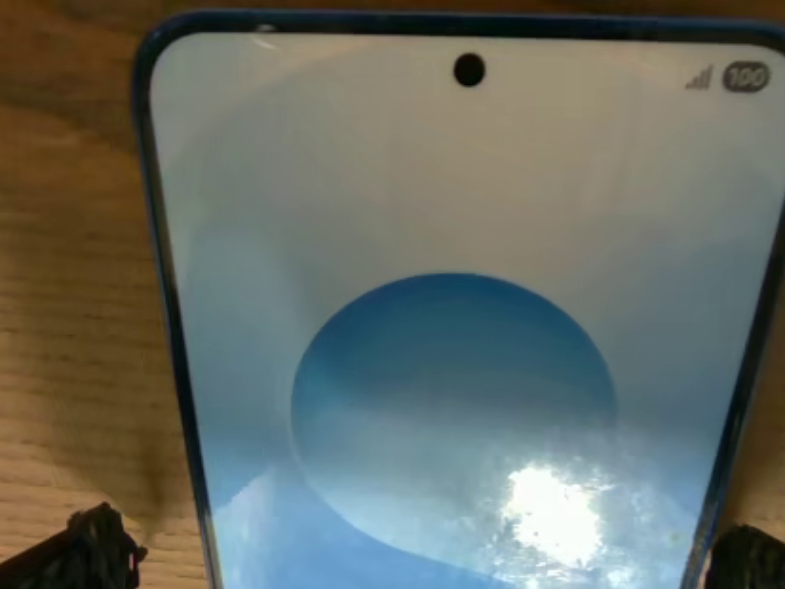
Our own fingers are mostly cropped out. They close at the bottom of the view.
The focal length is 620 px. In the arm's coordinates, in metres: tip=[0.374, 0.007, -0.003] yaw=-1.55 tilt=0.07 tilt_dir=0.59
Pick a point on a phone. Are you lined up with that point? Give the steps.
Phone: pixel (476, 200)
Going straight down, the gripper lands at: (413, 561)
Error right in the image ≈ 0.007 m
Error up in the image ≈ 0.056 m
Image right, in the arm's axes = (cos(yaw), sin(yaw)) = (cos(-1.55), sin(-1.55)) = (0.021, -1.000)
Image up, in the arm's axes = (-sin(yaw), cos(yaw)) = (1.000, 0.021)
Move = error right × image right + error up × image up = 0.007 × (0.021, -1.000) + 0.056 × (1.000, 0.021) = (0.056, -0.006) m
Target = tip + move = (0.374, 0.007) + (0.056, -0.006) = (0.430, 0.001) m
Distance to move = √(0.056² + (-0.006)²) = 0.056 m
Lined up (within 0.02 m)? 0.056 ≥ 0.02, so no
